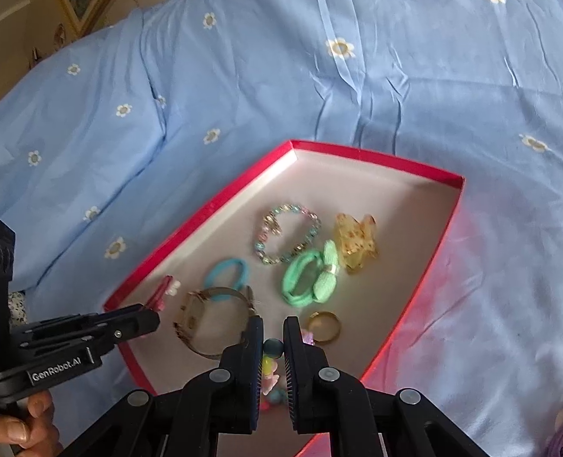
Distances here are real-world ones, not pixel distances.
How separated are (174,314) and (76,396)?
19.9cm

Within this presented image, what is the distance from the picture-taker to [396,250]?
0.619 ft

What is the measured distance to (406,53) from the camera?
32.1cm

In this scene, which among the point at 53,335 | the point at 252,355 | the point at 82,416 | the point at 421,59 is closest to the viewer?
the point at 252,355

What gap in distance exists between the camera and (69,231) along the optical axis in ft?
1.604

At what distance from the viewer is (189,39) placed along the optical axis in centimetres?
51.2

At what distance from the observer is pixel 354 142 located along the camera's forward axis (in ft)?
1.136

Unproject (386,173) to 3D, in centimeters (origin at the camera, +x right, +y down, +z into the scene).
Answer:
(10.5, -5.7, 25.1)

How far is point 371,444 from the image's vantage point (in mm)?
43

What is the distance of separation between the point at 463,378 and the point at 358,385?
0.311ft

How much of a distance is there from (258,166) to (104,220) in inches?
16.68

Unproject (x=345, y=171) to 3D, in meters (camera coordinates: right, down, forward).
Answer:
(0.069, -0.063, 0.280)

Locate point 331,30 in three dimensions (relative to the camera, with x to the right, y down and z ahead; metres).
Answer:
(0.087, -0.339, 0.356)

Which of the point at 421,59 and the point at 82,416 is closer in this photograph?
the point at 82,416

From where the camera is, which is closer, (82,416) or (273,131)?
(82,416)

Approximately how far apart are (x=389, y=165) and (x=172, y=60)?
0.649 m

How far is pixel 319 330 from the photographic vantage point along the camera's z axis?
0.162 meters

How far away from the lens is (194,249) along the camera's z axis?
0.262 metres

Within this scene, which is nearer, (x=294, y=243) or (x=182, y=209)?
(x=294, y=243)

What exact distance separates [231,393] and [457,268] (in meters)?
0.172

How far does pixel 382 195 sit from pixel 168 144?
2.000 feet

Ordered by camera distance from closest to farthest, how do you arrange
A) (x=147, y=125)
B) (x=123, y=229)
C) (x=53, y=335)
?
(x=53, y=335), (x=123, y=229), (x=147, y=125)

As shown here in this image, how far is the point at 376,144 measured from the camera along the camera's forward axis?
1.024ft
